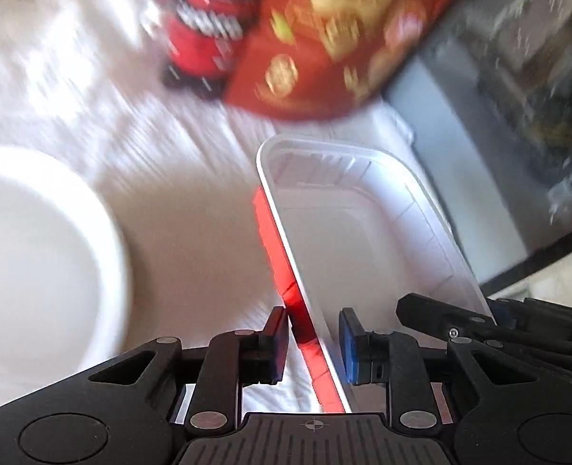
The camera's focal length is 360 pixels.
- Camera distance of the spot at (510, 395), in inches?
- The distance from the camera to the spot at (510, 395) is 2.3 in.
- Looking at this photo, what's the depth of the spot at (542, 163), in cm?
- The z-distance from the camera to the spot at (542, 163) is 29.7 cm.
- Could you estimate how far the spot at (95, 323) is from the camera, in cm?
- Relative to the camera, the spot at (95, 323) sits at a depth of 24.9 cm.
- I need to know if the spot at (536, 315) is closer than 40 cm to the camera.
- yes
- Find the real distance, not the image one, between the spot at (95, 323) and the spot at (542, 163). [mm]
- The distance from the spot at (95, 323) to the spot at (542, 163) is 451 mm.
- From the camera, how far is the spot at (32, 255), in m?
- In camera coordinates, the spot at (32, 255) has a depth of 0.245 m.
